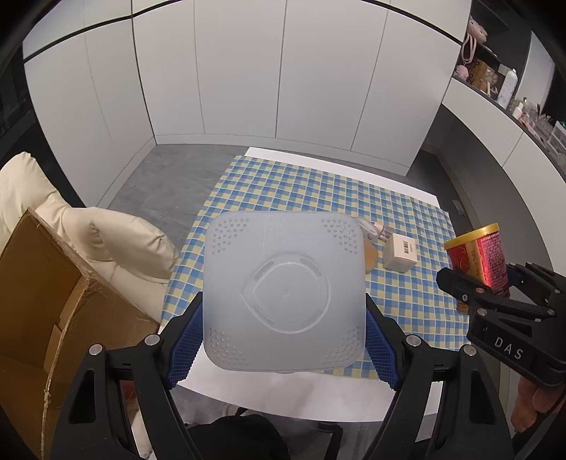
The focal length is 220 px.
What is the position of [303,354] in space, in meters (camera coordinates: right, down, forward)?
(0.011, 0.059, 0.097)

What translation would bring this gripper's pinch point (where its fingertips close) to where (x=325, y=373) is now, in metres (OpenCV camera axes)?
(0.065, 0.161, 0.130)

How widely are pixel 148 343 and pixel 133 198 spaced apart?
131.3cm

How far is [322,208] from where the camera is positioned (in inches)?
17.06

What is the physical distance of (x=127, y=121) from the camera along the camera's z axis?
39.38 inches

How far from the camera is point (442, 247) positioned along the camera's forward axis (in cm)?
39.9

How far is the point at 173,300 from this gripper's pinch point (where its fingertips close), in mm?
250

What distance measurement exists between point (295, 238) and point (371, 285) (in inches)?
11.30

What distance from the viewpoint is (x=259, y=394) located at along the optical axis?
9.46 inches

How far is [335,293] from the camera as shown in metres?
0.105

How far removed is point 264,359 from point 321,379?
222mm

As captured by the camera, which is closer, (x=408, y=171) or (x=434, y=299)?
(x=434, y=299)

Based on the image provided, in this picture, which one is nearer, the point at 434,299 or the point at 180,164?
the point at 434,299

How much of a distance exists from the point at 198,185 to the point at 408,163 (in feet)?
4.607

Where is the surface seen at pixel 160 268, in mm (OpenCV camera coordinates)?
(-210, 57, 340)

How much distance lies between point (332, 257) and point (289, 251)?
0.88 inches

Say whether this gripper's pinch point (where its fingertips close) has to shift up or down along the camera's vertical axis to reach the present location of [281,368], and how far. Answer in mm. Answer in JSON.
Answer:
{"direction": "down", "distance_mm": 33}

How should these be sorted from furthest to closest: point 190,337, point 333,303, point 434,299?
point 434,299 → point 333,303 → point 190,337

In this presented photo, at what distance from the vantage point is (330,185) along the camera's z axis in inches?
18.78

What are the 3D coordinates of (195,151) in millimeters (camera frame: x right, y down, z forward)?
(-571, -567, 1327)

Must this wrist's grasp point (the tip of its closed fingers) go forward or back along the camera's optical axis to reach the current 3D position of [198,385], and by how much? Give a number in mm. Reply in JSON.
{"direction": "forward", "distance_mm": 107}

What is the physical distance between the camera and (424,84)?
823mm

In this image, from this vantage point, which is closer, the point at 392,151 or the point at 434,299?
the point at 434,299

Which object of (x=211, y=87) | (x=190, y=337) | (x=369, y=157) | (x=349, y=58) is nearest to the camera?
(x=190, y=337)

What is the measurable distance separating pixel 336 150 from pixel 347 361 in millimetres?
1432

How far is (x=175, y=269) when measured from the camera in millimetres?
336

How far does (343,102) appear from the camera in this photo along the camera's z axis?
1058 mm
